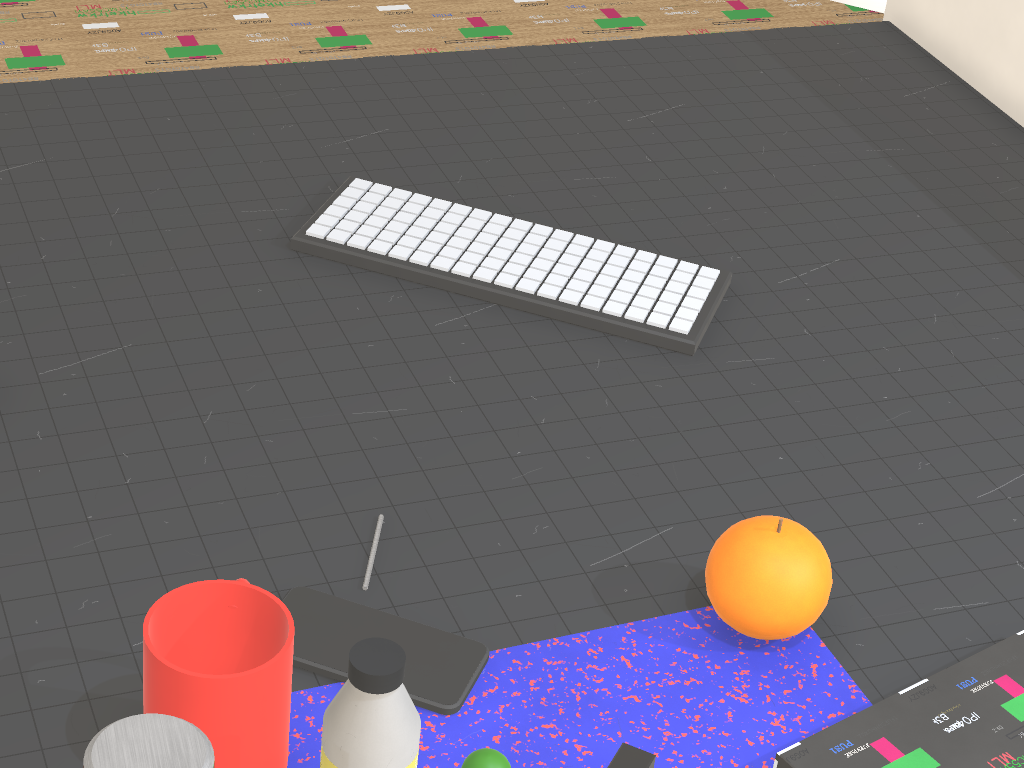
Input: What's the distance from my viewpoint to the bottle at column 372, row 712 (centimetres)? Format: JSON
Output: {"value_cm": 104}
Input: If I'm looking through this camera, how far away is the keyboard at column 516, row 263 (centimetres)? Format: JSON
Output: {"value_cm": 167}
Input: Estimate the distance that separates the bottle at column 372, row 712 and the mug at column 223, row 645. [centimetres] Format: JSON
Output: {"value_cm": 17}
Input: Can you tell how far pixel column 367, row 349 is from the camera (centimetres)? Format: JSON
Output: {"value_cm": 157}
